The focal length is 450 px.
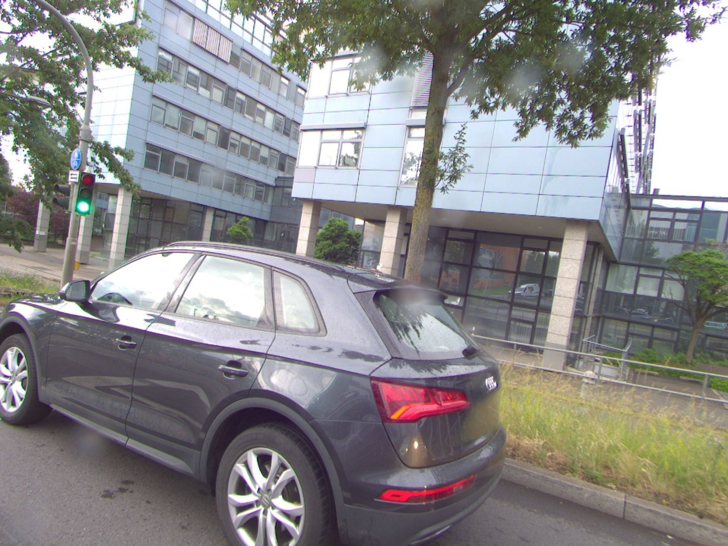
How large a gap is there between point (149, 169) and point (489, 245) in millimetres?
24893

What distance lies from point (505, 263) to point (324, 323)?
22395mm

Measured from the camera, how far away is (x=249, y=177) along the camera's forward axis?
41060 mm

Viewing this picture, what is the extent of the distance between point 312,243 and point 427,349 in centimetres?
2041

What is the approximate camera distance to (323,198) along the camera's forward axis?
21.9 metres

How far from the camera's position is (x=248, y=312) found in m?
3.68

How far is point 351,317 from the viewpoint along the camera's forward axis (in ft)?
7.73

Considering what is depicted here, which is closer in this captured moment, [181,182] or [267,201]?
[181,182]

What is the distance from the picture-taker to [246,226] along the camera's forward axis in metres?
37.2

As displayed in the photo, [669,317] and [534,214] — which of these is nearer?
[534,214]

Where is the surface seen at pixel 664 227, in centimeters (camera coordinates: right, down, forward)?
(1798, -261, 2780)

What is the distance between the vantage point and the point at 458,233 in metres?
26.2

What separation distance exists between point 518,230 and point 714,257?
294 inches

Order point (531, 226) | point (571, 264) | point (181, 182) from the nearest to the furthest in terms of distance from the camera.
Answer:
point (571, 264)
point (531, 226)
point (181, 182)

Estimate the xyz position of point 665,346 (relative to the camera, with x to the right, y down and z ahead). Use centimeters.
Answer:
(1790, 425, 2733)

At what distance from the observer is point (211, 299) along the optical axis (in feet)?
10.7

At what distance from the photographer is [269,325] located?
145 inches

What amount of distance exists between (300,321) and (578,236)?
52.9 ft

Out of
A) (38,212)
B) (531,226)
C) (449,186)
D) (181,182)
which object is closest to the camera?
(449,186)

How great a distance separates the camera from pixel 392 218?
20436 mm

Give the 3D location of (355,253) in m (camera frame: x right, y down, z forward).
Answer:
(-0.67, -1.33, 32.22)

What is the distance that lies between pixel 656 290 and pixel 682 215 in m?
4.47

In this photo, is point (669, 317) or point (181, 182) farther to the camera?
point (181, 182)
